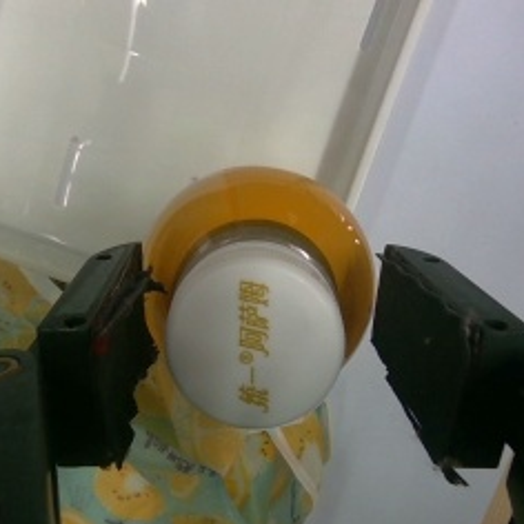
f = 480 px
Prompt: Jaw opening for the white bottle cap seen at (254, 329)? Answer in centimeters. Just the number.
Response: 3.2

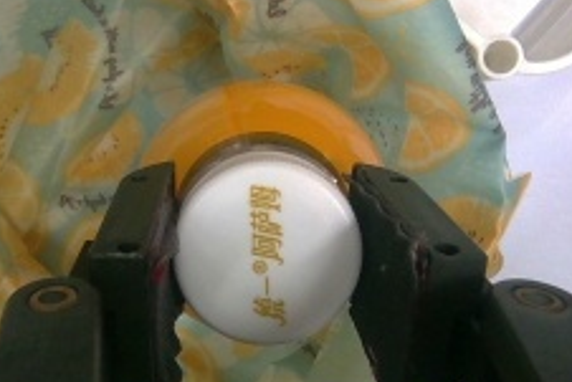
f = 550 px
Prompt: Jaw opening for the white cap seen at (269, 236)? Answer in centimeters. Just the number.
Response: 3.0

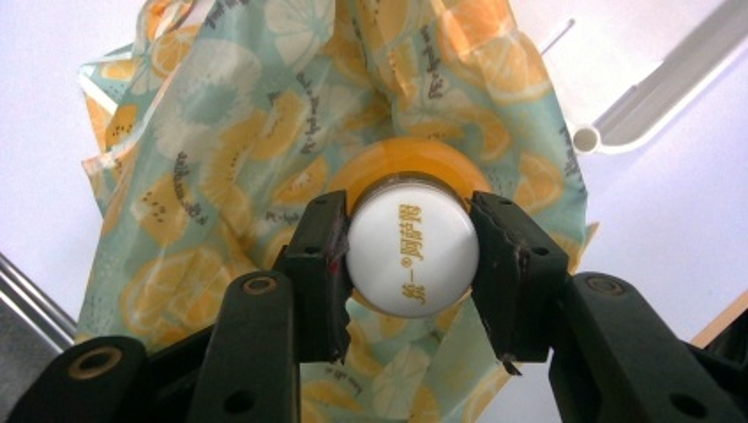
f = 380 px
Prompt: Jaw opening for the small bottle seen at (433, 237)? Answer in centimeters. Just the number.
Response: 3.0

